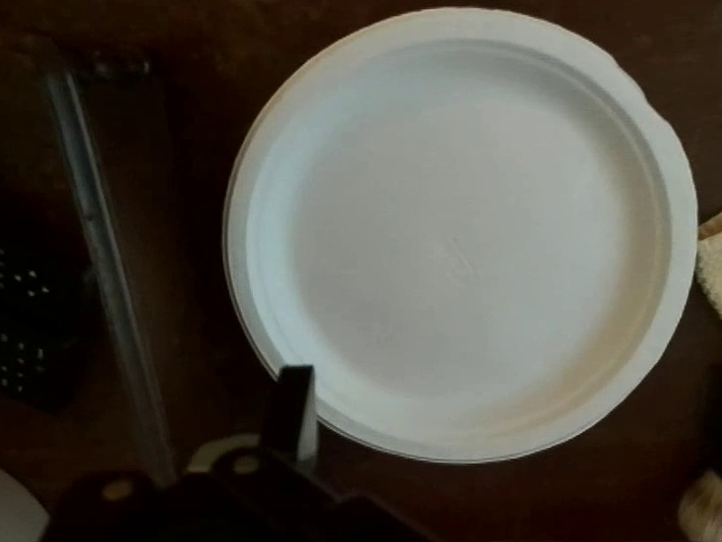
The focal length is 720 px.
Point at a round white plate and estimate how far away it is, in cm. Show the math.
Location: (462, 207)
Opposite edges: (225, 235), (694, 235)
Size in pixels = 694 − 225 = 469 px
Real size ≈ 25.3 cm
Depth = focal length × real size ÷ size in pixels = 720 × 25.3 ÷ 469 = 38.8 cm
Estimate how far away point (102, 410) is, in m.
0.340
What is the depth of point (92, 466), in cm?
35.1
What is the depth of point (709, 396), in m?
0.438
